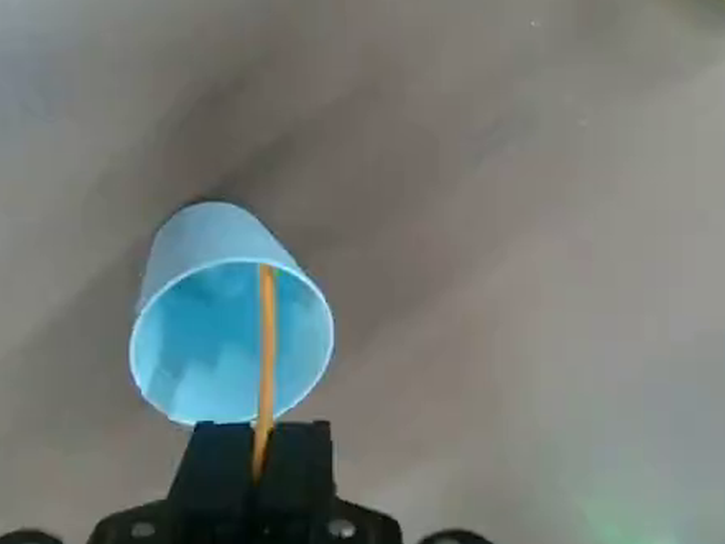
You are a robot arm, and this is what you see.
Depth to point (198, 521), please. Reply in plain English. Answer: Its depth is about 4.2 in.
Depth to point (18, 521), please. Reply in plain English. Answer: Its depth is about 13.6 in.
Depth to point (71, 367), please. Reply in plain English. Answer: Its depth is about 12.1 in.
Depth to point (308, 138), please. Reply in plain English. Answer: Its depth is about 11.4 in.
